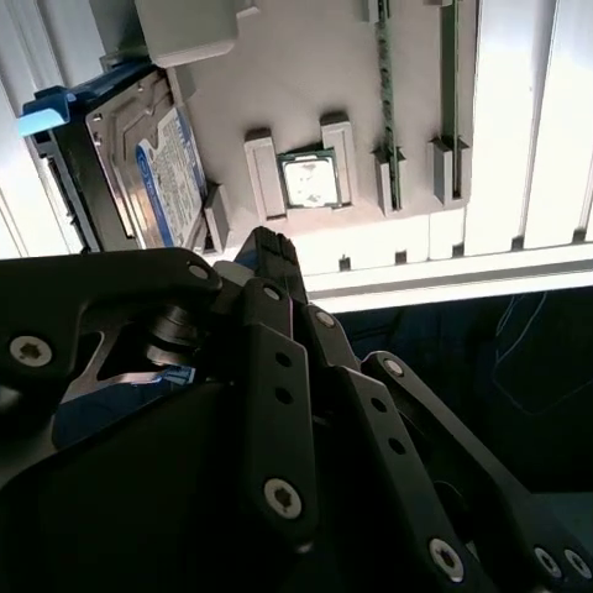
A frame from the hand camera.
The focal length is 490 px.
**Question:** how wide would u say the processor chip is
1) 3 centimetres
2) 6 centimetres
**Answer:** 1) 3 centimetres

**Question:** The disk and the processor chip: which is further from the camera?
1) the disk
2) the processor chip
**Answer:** 2) the processor chip

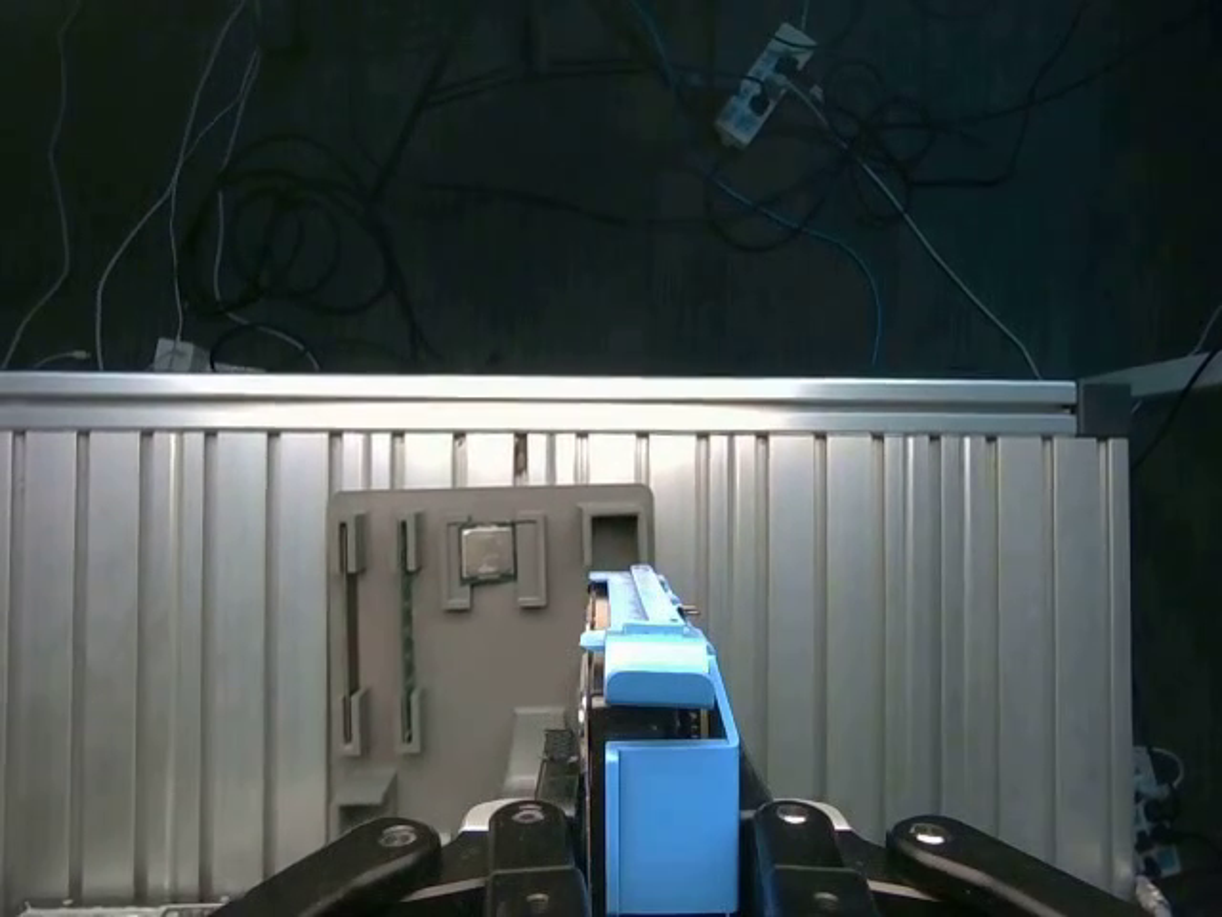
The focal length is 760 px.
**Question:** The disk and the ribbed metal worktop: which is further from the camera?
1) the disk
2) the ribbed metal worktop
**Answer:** 2) the ribbed metal worktop

